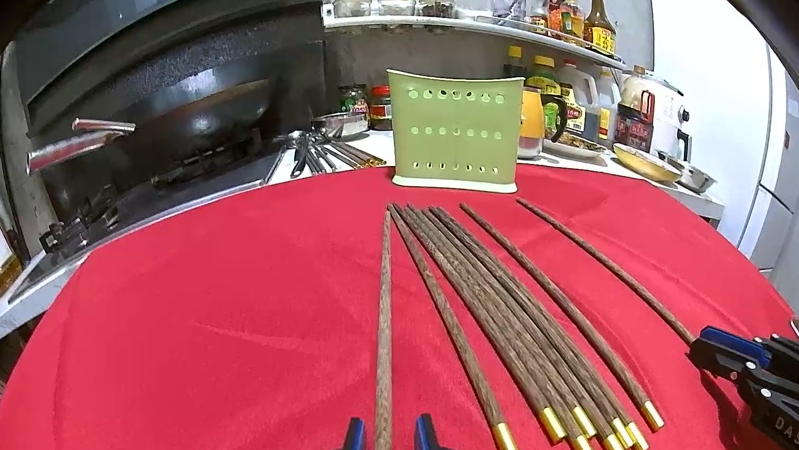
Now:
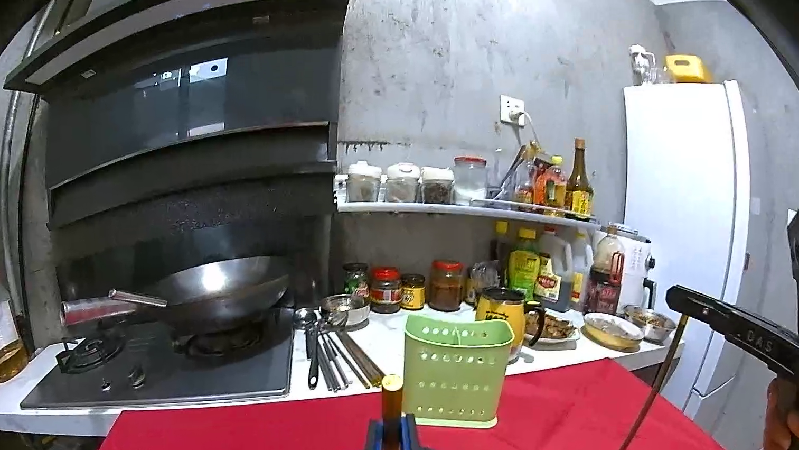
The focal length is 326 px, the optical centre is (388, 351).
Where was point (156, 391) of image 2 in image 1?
[130, 222]
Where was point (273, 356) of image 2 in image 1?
[256, 163]
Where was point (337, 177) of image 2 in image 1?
[325, 7]
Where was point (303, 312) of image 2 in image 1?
[295, 134]
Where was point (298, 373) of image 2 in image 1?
[282, 171]
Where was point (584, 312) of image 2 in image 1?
[614, 145]
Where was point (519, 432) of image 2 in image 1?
[546, 200]
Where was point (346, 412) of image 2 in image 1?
[328, 183]
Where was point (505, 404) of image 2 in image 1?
[526, 180]
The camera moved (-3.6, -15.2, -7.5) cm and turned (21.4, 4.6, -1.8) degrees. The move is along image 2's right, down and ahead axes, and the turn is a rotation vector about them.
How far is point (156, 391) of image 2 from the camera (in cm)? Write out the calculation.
Match in image 1: (130, 222)
Lens distortion: too large to triangulate
Depth ≈ 47.5 cm
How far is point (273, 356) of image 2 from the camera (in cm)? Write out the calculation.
Match in image 1: (256, 163)
Lens distortion: too large to triangulate
Depth ≈ 60.3 cm
